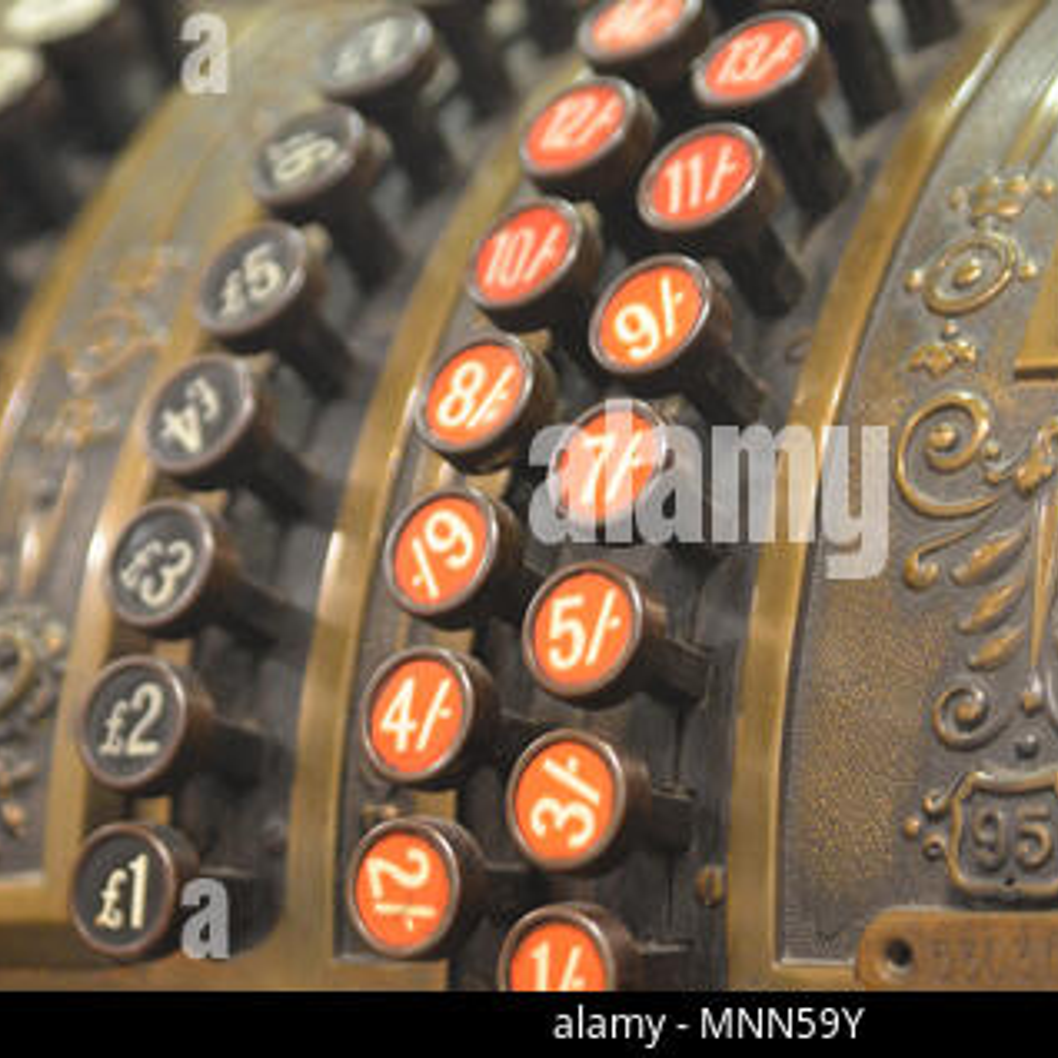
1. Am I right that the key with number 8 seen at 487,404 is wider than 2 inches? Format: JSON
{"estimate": false}
